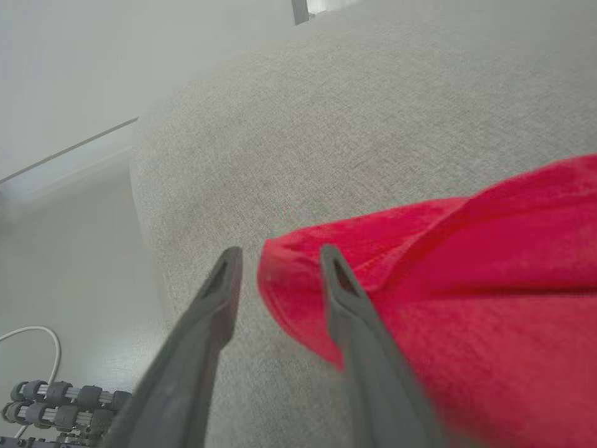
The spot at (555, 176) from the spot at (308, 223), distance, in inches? Around 4.1 inches
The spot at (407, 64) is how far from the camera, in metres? Around 0.211 metres
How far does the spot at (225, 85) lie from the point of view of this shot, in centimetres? Around 24.8 centimetres
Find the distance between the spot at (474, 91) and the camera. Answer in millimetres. Around 179 millimetres
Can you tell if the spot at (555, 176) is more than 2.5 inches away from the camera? Yep
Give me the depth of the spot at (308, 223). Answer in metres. Around 0.147 metres
